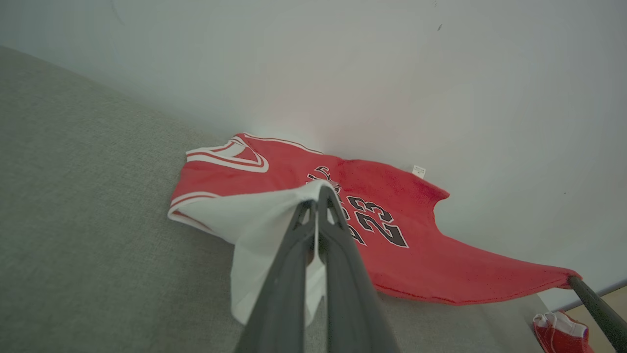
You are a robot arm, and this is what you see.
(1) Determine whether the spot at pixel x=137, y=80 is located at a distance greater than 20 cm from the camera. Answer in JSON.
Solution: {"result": true}
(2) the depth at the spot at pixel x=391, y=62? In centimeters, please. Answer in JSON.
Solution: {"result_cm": 34.1}
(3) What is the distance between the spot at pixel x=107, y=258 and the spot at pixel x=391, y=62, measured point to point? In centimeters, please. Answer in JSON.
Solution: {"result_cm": 37.1}
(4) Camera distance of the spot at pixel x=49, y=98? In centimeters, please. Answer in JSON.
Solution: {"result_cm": 18.7}
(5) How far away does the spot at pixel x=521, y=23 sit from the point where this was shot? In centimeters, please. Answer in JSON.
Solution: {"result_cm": 31.8}
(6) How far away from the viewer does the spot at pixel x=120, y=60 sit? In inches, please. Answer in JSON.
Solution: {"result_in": 12.6}
